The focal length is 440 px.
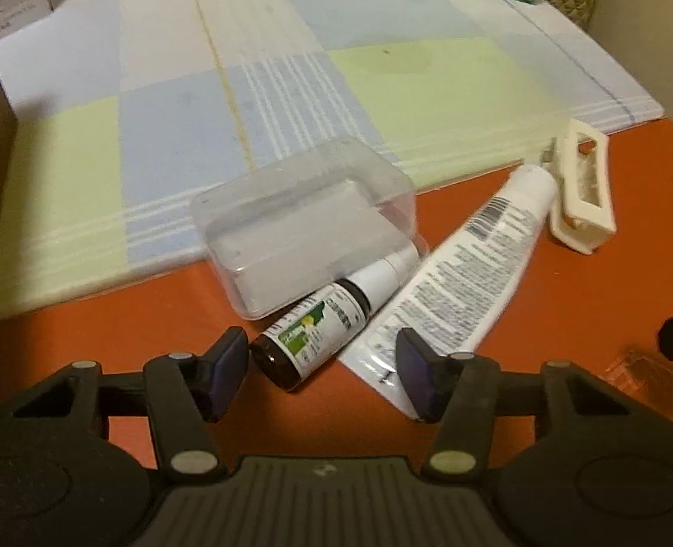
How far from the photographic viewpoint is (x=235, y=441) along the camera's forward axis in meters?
0.162

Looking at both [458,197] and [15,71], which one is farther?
[15,71]

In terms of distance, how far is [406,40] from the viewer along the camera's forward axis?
0.301 m

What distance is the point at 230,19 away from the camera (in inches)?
11.72

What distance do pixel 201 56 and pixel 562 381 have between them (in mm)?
293

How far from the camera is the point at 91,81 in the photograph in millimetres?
252

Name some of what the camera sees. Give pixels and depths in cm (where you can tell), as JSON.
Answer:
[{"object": "white tube", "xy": [460, 280], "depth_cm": 19.6}, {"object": "cream clip", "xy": [583, 190], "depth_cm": 21.6}, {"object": "red board", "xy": [542, 326], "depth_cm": 19.7}, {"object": "small dark bottle", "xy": [311, 336], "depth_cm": 16.4}, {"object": "clear box", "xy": [303, 234]}]

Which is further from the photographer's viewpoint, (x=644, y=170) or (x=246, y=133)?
(x=644, y=170)

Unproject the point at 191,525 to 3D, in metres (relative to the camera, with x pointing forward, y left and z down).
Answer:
(0.049, 0.019, 0.034)

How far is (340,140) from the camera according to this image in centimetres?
24.2

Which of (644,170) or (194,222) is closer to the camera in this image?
(194,222)

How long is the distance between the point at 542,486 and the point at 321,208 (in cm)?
17.9

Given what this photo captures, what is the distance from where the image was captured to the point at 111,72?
10.13 inches

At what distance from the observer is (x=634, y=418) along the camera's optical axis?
65 millimetres

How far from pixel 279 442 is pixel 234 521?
0.386ft

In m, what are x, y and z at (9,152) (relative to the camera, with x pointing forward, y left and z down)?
(0.212, 0.204, -0.070)

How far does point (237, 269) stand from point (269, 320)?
1.00 inches

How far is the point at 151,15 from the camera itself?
11.65 inches
